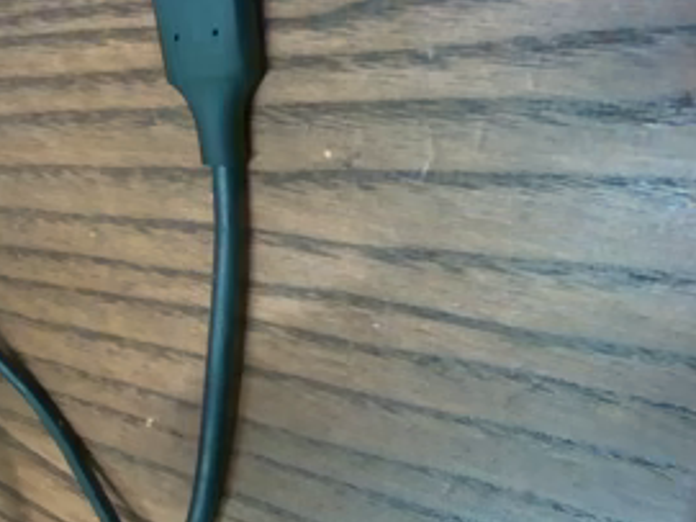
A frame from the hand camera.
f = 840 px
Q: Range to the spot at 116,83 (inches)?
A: 5.3 in
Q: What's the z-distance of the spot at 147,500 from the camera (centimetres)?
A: 14.7 cm
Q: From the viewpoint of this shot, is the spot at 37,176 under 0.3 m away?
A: yes
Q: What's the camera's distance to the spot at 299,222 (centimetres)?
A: 12.2 cm
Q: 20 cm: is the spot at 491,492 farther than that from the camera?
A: no
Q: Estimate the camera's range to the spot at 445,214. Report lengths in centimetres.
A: 11.1 cm
